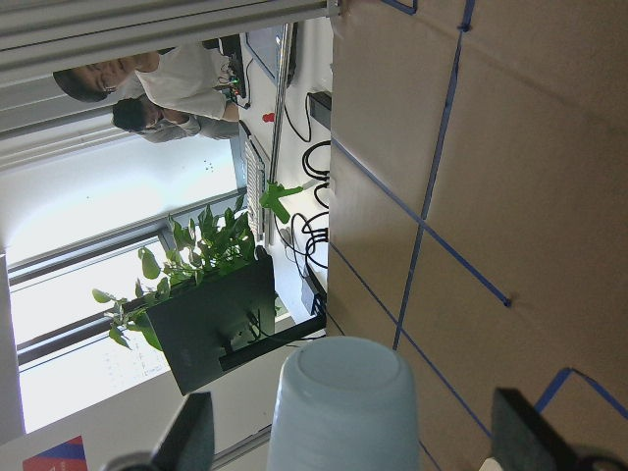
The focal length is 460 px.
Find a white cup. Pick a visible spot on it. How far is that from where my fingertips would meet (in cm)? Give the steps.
Where the fingertips would meet: pixel (349, 399), depth ≈ 16.0 cm
White cup: pixel (345, 406), depth ≈ 17.4 cm
Ahead = object depth - fingertip depth = 17.4 - 16.0 = 1.4 cm
Right of the fingertips ≈ 0.0 cm
Down from the fingertips ≈ 0.8 cm
Distance = √(ahead² + right² + down²) = √(1.4² + 0.0² + 0.8²) = 1.6 cm
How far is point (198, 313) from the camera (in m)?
1.102
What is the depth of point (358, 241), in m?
0.804
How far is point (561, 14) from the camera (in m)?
0.347
